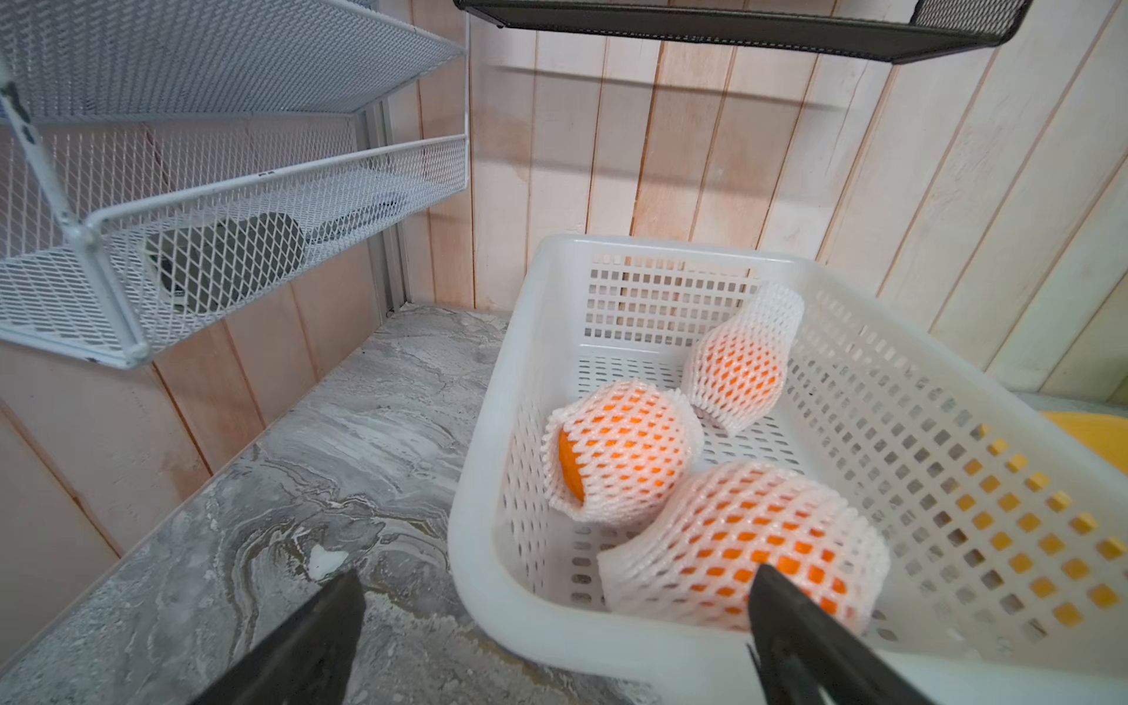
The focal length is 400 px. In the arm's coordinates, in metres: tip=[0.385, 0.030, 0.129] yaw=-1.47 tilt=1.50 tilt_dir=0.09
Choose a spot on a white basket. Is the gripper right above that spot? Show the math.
White basket: at (993, 505)
Spot straight below the gripper: (549, 635)
Offset right in the picture ≈ 0.194 m
Offset up in the picture ≈ 0.060 m
Picture right, in the arm's axes = (cos(yaw), sin(yaw)) = (cos(-1.47), sin(-1.47)) = (0.101, -0.995)
Picture up, in the arm's axes = (-sin(yaw), cos(yaw)) = (0.995, 0.101)
Move = offset right × picture right + offset up × picture up = 0.194 × (0.101, -0.995) + 0.060 × (0.995, 0.101) = (0.079, -0.187) m
Target = tip + move = (0.385, 0.030) + (0.079, -0.187) = (0.464, -0.157) m
Length of the move = √(0.079² + (-0.187)²) = 0.203 m
Lined up (within 0.02 m)? 0.203 ≥ 0.02, so no
